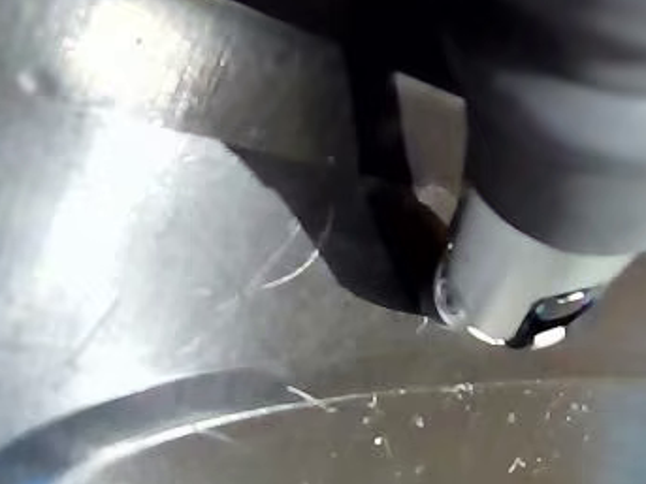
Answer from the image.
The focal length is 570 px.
Q: What distance is the spot at pixel (616, 396) from the camera at, in cm? Roughly is fine.
A: About 13 centimetres from the camera.
Q: What distance is the spot at pixel (317, 225) from the camera at, in cm? Roughly is fine.
A: About 10 centimetres from the camera.
Q: What distance is the spot at pixel (524, 419) from the camera at, in cm? Roughly is fine.
A: About 12 centimetres from the camera.
Q: What distance is the spot at pixel (260, 277) from the camera at, in cm? Roughly is fine.
A: About 9 centimetres from the camera.
Q: What distance is the spot at pixel (113, 243) from the camera at, in cm? Roughly is fine.
A: About 8 centimetres from the camera.
Q: What distance is the spot at pixel (492, 258) from the camera at, in cm? Roughly is fine.
A: About 8 centimetres from the camera.
Q: Work out how far the spot at pixel (321, 413) is from the camera's viewpoint. Measure in cm. Roughly is fine.
A: Maybe 10 centimetres.
